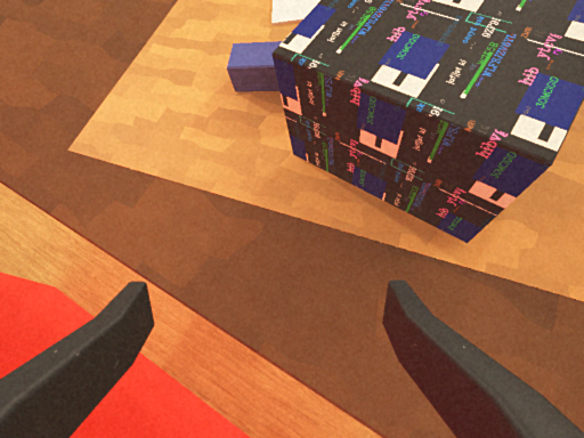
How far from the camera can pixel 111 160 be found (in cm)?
29.3

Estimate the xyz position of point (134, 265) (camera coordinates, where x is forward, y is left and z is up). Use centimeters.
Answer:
(24.8, 12.1, -3.5)

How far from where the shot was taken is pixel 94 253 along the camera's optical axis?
1.321m

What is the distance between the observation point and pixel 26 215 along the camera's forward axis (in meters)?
1.447

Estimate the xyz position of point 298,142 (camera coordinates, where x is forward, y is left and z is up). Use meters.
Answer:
(0.246, -0.005, 0.059)

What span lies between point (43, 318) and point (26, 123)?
2.721ft

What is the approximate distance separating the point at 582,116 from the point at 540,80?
0.488 feet

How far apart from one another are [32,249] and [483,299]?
1.690 meters

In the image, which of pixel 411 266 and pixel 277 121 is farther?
pixel 277 121

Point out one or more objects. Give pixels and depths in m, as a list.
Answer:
- box (435,99): 0.153 m
- block (253,66): 0.278 m

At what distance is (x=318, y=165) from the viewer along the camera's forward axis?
25.8 cm

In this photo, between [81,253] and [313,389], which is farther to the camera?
[81,253]

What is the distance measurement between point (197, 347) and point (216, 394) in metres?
0.163

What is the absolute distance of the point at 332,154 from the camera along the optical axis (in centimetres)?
23.1

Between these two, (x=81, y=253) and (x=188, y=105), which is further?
(x=81, y=253)

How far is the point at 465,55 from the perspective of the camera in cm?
16.1

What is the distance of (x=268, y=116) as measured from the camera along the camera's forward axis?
290mm

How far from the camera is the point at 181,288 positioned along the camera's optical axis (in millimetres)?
235
